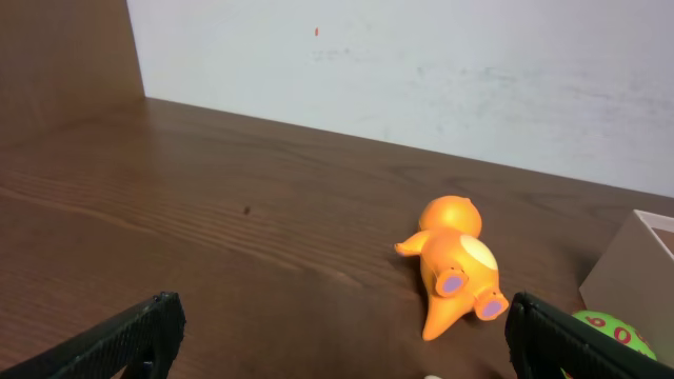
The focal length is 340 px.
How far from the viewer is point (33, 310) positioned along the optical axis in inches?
10.72

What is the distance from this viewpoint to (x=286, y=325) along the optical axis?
28.5cm

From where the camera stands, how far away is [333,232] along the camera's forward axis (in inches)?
15.54

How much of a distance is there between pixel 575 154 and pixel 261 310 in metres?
0.557

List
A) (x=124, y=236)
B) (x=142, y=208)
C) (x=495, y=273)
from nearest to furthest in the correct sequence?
(x=495, y=273) < (x=124, y=236) < (x=142, y=208)

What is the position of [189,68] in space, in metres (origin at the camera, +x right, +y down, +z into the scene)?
(-0.287, -0.231, 0.649)

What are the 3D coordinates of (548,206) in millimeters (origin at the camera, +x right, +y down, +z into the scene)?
(304, 24, 495)

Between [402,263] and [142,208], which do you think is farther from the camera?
[142,208]

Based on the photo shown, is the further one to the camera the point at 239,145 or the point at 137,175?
the point at 239,145

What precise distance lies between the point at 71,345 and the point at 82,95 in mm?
659

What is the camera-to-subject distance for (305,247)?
1.206 ft

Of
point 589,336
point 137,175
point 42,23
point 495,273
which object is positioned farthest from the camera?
point 42,23

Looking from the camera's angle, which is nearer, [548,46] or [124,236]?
[124,236]

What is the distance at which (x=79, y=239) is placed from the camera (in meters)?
0.343

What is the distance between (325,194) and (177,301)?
1.204 ft

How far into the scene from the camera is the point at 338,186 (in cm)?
48.0

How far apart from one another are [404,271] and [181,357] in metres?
0.215

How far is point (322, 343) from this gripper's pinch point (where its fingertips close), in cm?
20.1

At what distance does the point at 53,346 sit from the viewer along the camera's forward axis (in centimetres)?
24.9

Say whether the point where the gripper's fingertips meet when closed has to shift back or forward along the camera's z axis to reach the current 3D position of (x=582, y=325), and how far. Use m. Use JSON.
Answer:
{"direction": "back", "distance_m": 0.024}

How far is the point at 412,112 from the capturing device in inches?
23.31

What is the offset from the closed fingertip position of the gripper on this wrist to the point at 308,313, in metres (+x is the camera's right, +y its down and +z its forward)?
(-0.027, 0.074, 0.203)

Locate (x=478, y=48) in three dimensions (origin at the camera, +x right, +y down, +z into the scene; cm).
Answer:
(21.2, -21.6, 52.0)

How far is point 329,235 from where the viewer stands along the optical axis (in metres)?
0.390

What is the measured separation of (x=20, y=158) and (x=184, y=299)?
36.5 cm

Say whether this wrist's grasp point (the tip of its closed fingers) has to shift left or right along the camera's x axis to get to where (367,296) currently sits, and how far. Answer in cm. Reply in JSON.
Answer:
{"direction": "right", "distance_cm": 2.7}

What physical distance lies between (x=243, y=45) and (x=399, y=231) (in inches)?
17.03
